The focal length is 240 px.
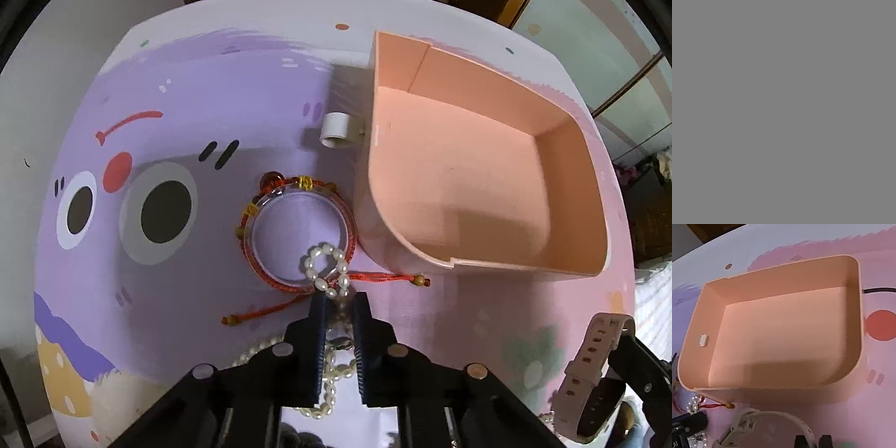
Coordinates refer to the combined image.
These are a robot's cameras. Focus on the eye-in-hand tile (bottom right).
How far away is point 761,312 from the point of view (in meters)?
0.27

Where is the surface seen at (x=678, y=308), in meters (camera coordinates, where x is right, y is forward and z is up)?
(-0.173, 0.361, 0.051)

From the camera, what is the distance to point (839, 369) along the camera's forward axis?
0.658ft

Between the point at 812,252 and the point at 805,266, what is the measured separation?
0.08 metres

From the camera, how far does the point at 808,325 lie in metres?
0.23

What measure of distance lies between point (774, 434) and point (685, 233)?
5.152ft

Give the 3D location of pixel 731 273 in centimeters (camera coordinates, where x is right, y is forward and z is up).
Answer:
(-8.0, 34.2, 9.6)

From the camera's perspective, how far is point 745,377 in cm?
23.6

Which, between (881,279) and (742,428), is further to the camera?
(881,279)

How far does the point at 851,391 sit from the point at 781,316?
4.62 inches

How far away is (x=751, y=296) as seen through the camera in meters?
0.28

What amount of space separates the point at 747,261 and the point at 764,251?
0.03 metres

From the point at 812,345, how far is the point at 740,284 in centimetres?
10.9

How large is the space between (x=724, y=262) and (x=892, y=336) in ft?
0.94

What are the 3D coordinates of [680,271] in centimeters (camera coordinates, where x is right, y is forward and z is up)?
(-20.6, 42.7, 13.4)

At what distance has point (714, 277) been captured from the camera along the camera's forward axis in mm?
357

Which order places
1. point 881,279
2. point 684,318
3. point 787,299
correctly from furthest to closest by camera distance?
1. point 684,318
2. point 787,299
3. point 881,279

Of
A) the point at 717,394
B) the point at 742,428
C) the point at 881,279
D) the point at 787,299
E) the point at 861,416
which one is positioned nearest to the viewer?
the point at 742,428

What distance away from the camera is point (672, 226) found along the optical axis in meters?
1.27

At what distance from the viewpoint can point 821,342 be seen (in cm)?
22.1

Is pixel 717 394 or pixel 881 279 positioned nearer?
pixel 717 394

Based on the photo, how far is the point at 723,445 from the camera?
13.1 cm

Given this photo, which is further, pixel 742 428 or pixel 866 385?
pixel 866 385
